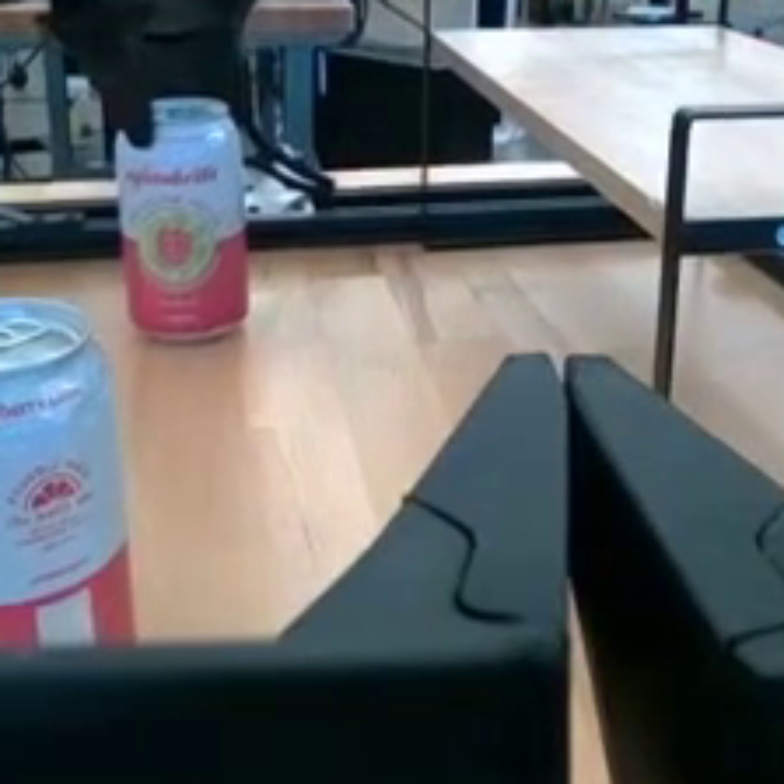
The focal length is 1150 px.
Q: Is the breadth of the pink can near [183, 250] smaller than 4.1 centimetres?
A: No.
